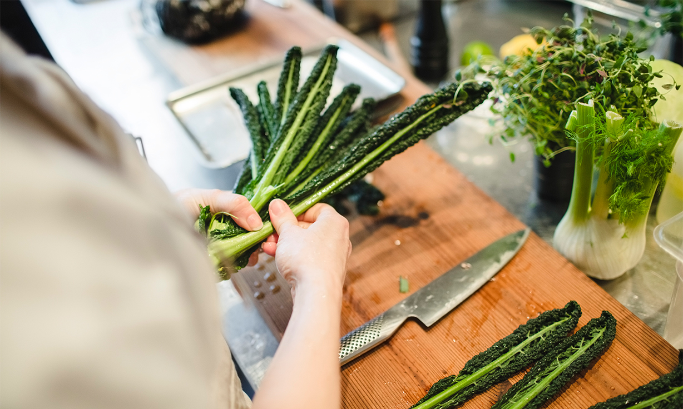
Looking through the camera, the metal baking tray near (226, 115) is about 825 mm away.
Seen from the camera, the kale stalk bundle near (319, 145) lies at a depth of 647 mm.
Comparing the black plant pot near (554, 176) with the chef's knife near (434, 296), the object at greater depth is the black plant pot.
Weighing the spot at (312, 305) against the lemon near (518, 45) for camera distance, the nearer is the spot at (312, 305).
